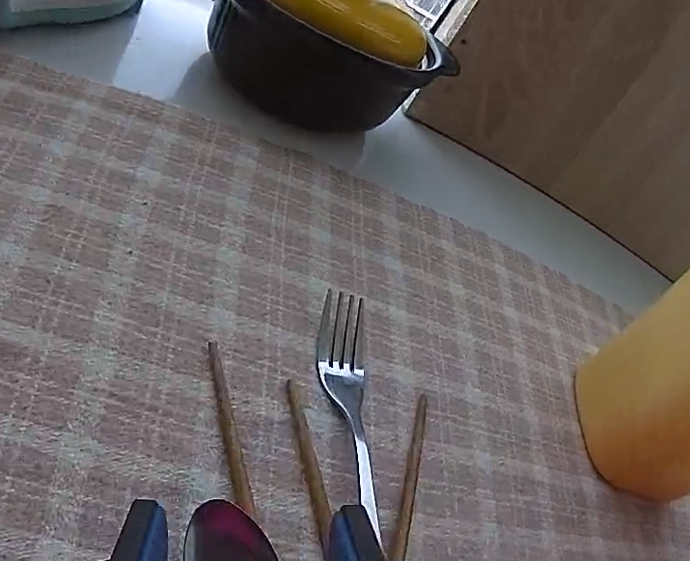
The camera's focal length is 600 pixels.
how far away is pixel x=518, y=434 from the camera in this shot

~0.323 m

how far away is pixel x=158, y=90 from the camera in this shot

~0.351 m

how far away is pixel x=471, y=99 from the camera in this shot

~0.506 m

